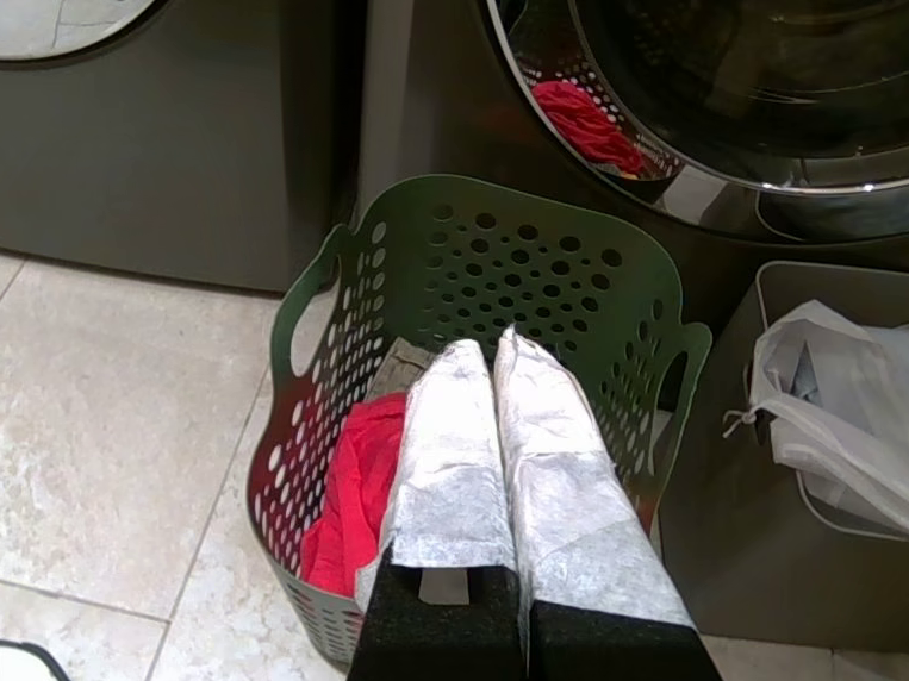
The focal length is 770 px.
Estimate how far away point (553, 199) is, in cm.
70.7
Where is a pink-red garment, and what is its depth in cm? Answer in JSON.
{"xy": [570, 106], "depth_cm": 61.9}
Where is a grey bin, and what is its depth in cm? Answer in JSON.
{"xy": [786, 579], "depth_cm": 65.6}
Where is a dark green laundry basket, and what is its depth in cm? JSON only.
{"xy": [474, 257], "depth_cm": 73.6}
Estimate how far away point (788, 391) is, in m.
0.608
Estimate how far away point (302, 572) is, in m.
0.627
